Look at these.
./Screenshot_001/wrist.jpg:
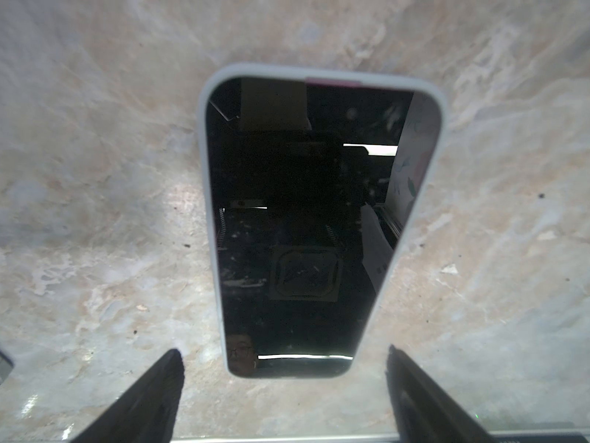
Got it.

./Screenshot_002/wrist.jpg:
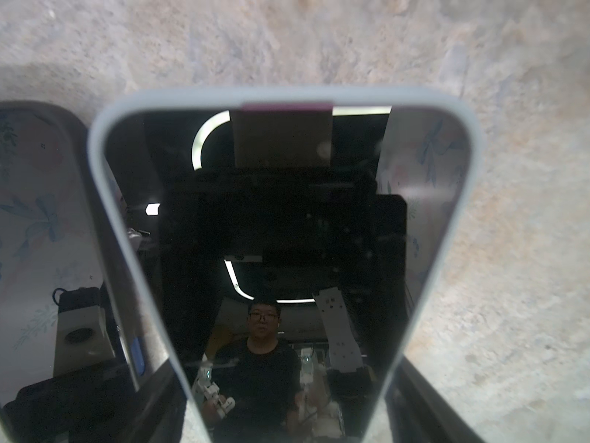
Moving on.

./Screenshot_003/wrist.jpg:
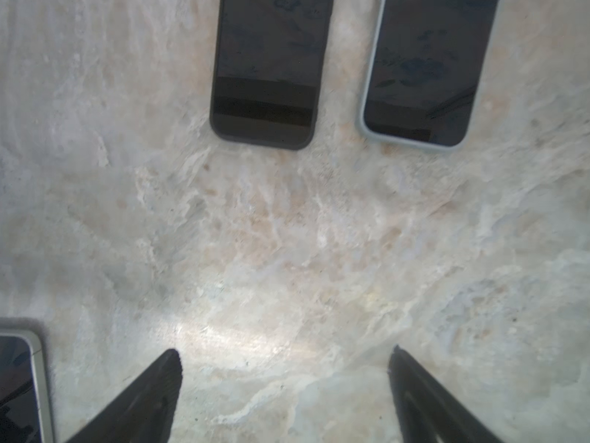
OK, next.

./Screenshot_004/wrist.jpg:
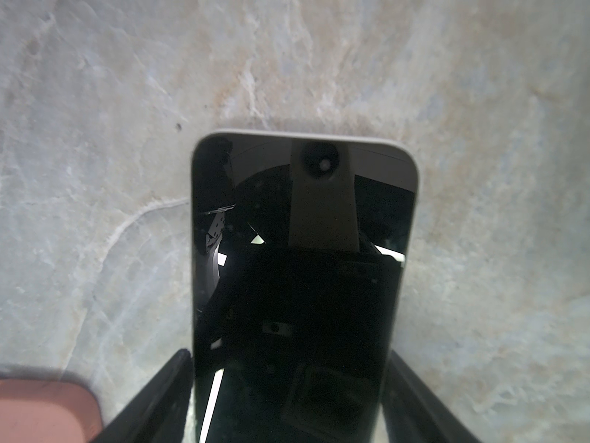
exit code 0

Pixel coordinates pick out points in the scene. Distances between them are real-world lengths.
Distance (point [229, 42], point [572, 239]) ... 12.6 centimeters
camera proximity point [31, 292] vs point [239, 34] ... Point [239, 34]
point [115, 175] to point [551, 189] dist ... 14.6 centimeters
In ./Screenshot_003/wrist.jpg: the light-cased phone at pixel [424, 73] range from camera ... 16.6 centimeters
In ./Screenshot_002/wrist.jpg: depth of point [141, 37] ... 8.1 centimeters
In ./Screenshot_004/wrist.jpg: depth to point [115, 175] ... 8.7 centimeters
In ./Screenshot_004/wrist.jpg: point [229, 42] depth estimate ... 7.7 centimeters
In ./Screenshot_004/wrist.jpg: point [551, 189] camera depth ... 8.2 centimeters
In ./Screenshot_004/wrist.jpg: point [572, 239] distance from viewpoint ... 8.5 centimeters
